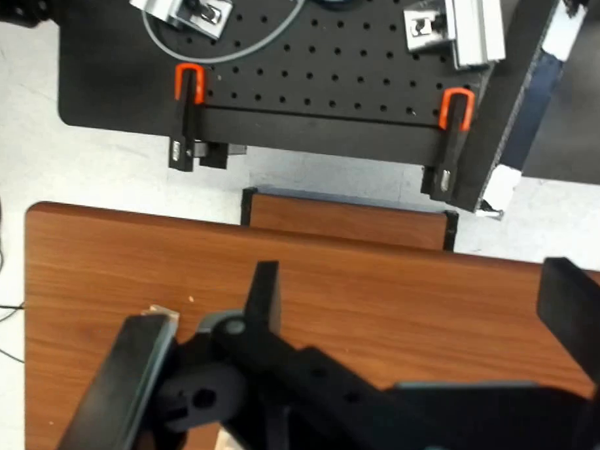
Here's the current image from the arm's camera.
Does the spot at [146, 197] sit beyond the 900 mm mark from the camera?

Yes.

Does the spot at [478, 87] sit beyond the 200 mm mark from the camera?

Yes.

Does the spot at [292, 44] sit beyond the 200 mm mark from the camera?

Yes.

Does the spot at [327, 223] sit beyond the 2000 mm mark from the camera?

No.

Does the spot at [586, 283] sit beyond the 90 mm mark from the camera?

Yes.

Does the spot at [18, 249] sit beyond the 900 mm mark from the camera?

Yes.

